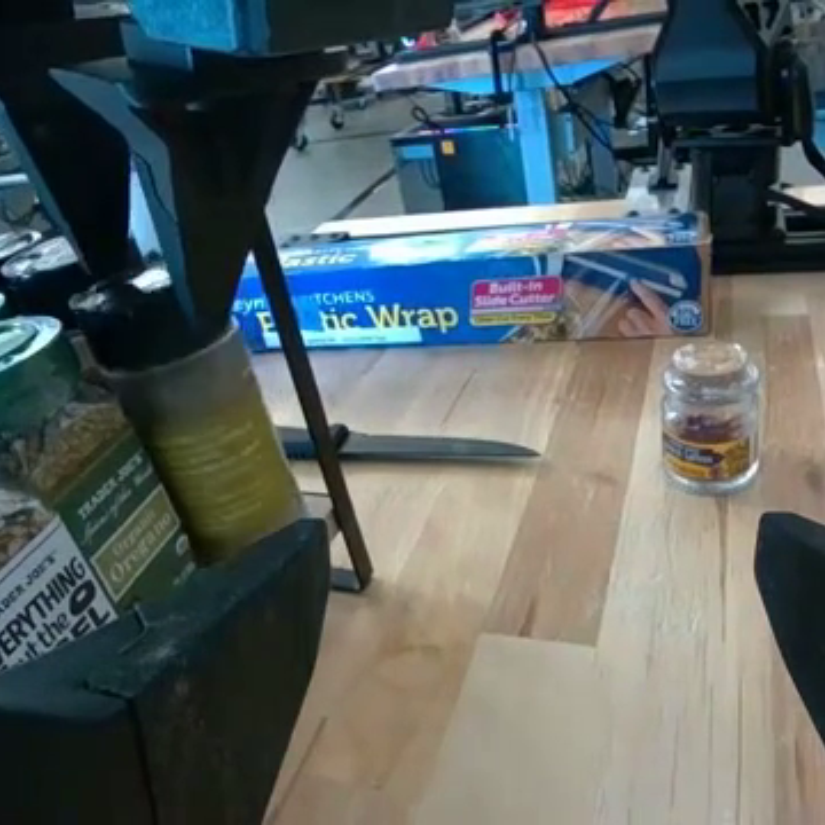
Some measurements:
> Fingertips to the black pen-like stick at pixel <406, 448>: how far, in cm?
Around 28.6 cm
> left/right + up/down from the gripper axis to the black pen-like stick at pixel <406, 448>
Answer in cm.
4.3 cm to the left and 9.3 cm down
